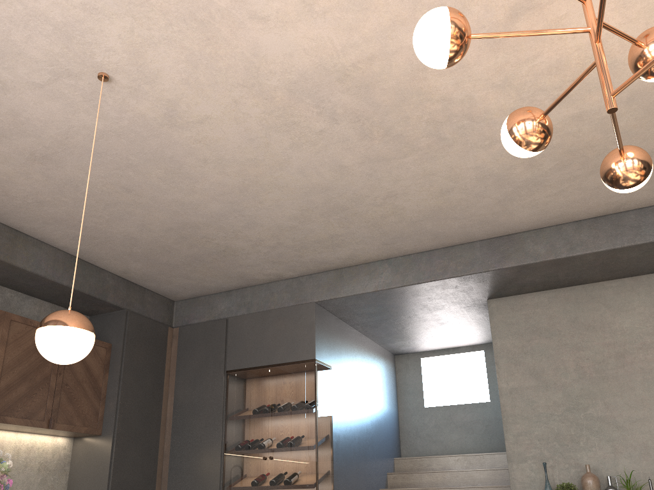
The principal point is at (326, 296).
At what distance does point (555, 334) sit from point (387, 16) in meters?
3.48

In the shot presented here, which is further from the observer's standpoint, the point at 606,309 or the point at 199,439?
the point at 199,439

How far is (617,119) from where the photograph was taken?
3385 mm

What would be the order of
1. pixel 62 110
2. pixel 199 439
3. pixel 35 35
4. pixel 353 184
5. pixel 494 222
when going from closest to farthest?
pixel 35 35 → pixel 62 110 → pixel 353 184 → pixel 494 222 → pixel 199 439

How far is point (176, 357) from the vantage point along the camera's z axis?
19.5ft

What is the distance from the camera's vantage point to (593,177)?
157 inches

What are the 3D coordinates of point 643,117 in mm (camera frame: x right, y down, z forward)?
(1894, -1072, 3375)

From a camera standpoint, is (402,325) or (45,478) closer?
(45,478)

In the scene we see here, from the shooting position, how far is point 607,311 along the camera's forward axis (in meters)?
4.99

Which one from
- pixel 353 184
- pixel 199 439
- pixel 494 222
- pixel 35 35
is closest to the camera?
pixel 35 35

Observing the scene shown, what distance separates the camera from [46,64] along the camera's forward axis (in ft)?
9.43

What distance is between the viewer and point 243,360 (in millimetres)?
5594

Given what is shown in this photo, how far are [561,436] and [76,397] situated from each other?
13.9 ft

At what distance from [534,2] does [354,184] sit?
67.6 inches

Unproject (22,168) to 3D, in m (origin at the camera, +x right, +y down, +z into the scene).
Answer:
(-2.02, -0.85, 3.74)

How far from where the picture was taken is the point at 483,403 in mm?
6832

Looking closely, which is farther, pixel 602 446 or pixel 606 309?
pixel 606 309

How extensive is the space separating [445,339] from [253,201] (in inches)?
137

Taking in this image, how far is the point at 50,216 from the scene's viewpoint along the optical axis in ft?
14.3

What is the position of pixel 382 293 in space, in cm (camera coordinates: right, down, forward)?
(52, -3, 526)

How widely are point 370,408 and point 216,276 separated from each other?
2.28 m

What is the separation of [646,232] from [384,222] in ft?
6.60

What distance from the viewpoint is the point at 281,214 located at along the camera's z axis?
441cm
